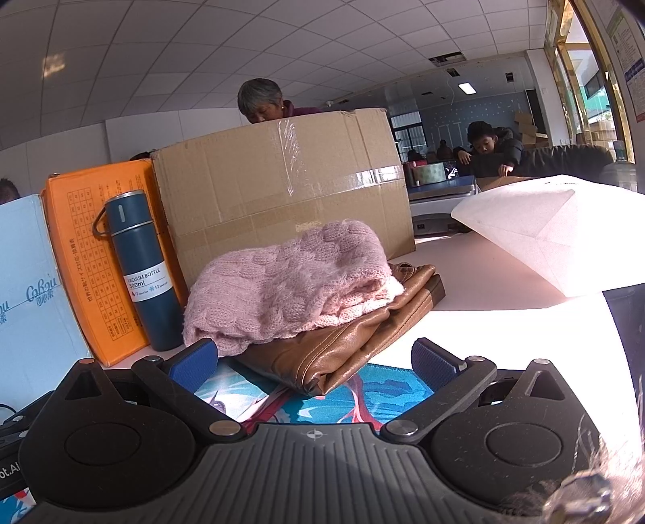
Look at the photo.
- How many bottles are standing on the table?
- There is one bottle on the table.
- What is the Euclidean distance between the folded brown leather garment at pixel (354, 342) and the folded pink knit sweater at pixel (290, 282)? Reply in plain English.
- Roughly 3 inches in a straight line.
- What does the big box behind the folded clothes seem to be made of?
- It seems to be made of cardboard.
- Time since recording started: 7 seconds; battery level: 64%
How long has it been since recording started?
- It has been 7 seconds since recording started.
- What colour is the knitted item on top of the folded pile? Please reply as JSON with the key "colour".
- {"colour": "pink"}
